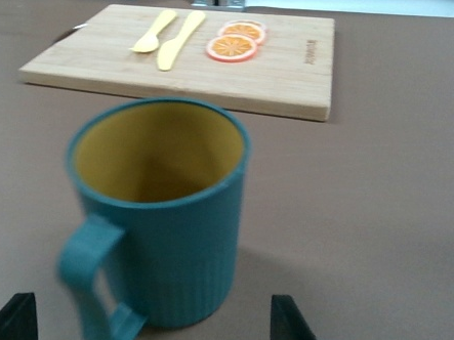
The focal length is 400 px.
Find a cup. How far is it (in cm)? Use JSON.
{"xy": [159, 214], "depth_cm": 15.3}
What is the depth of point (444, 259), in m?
0.239
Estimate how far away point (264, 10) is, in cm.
60.7
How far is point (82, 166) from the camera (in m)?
0.184
